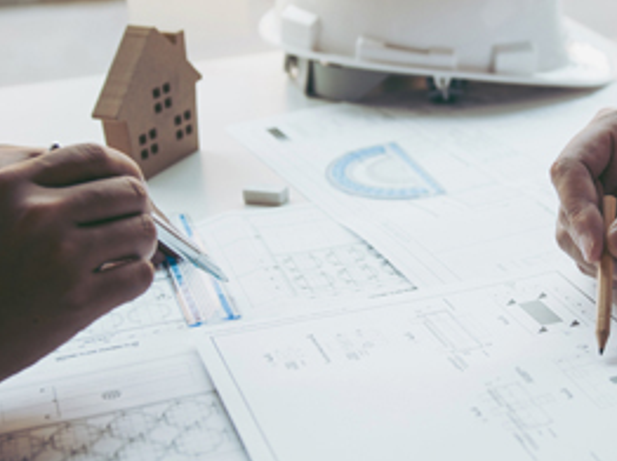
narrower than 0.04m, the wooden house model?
nope
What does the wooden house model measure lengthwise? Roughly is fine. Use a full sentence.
The longest visible dimension of the wooden house model is 0.10m.
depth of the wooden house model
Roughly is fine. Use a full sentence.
The range from the camera to the wooden house model is 0.98m.
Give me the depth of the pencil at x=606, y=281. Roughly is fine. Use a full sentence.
The distance between the lens and the pencil at x=606, y=281 is 0.79m.
